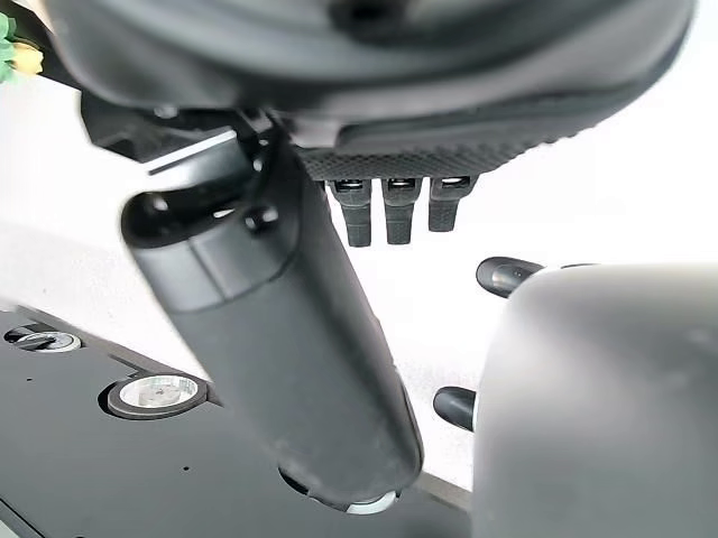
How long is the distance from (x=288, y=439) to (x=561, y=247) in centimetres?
55.3

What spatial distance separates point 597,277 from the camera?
107 mm

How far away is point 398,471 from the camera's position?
85 millimetres

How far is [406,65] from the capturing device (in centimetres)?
5.0

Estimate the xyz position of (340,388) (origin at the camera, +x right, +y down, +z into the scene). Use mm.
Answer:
(-3, 23, 70)

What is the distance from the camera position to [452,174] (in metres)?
0.089

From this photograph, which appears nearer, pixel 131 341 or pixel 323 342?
pixel 323 342

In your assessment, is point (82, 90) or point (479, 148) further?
point (479, 148)

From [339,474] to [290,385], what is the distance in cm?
3.1

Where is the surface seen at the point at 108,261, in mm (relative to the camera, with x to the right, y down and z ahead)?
(-655, -42, 888)

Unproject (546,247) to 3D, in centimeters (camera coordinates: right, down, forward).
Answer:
(29.3, -4.7, 51.7)

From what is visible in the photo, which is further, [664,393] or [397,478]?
[397,478]

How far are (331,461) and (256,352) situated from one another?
35 millimetres

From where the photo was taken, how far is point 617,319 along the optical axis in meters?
0.083

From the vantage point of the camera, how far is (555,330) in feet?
0.278

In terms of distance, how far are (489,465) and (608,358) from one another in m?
0.035

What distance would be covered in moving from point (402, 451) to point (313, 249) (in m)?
0.058

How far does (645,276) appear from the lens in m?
0.104

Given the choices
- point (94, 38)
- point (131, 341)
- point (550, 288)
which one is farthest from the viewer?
point (131, 341)

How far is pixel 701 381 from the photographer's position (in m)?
0.062

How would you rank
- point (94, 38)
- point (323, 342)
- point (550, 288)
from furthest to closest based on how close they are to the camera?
1. point (550, 288)
2. point (323, 342)
3. point (94, 38)

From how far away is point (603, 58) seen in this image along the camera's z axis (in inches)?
2.07

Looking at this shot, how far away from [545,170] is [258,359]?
572 millimetres
